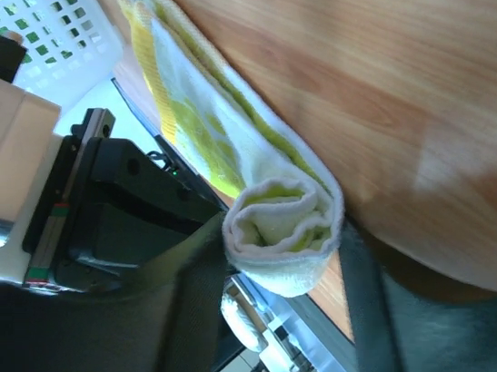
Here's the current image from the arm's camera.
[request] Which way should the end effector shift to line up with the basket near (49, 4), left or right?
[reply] Left, no doubt.
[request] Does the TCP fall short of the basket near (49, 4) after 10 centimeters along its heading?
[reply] yep
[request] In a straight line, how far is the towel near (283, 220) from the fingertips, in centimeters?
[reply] Close to 2.1 centimeters.
